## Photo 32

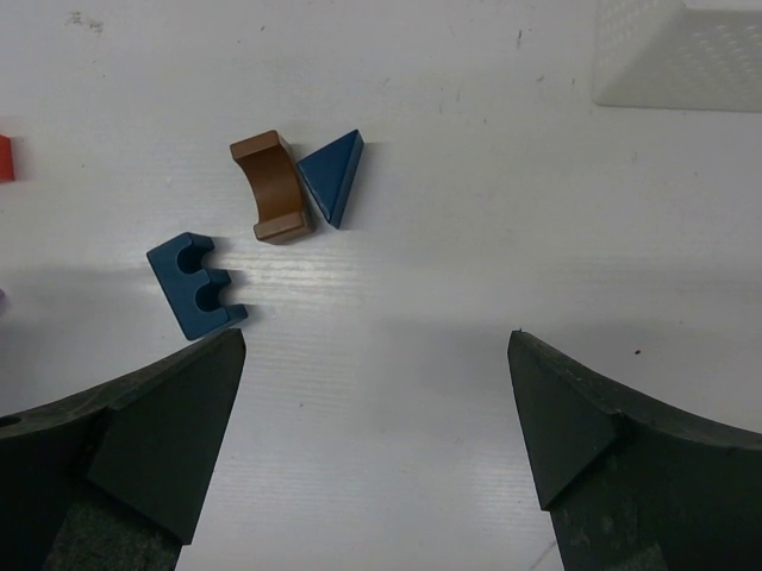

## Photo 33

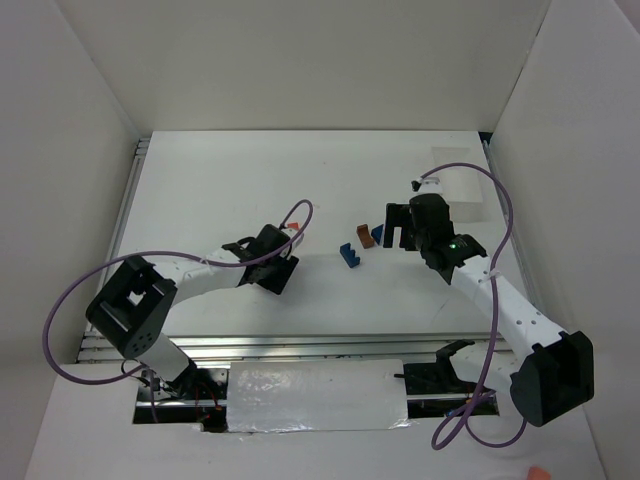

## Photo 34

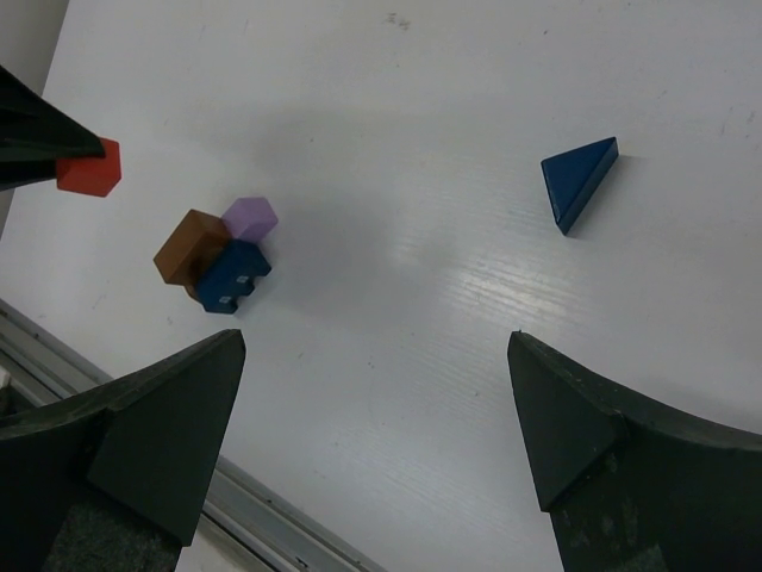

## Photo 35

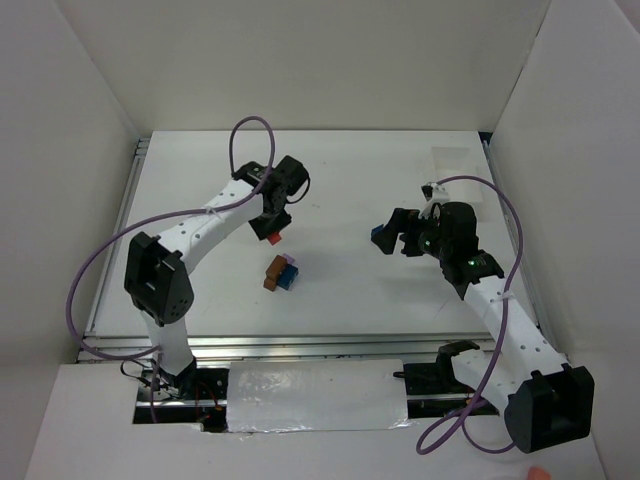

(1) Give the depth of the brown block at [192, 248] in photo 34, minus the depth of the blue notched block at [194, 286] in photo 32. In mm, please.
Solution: 98 mm
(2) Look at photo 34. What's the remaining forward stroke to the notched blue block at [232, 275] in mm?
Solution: 165 mm
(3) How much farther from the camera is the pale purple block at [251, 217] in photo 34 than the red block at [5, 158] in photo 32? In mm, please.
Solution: 83 mm
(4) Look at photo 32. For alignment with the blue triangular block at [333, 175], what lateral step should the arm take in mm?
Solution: left: 28 mm
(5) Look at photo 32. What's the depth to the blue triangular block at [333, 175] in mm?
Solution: 265 mm
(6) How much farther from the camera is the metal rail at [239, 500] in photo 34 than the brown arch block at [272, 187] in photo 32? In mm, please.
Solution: 104 mm
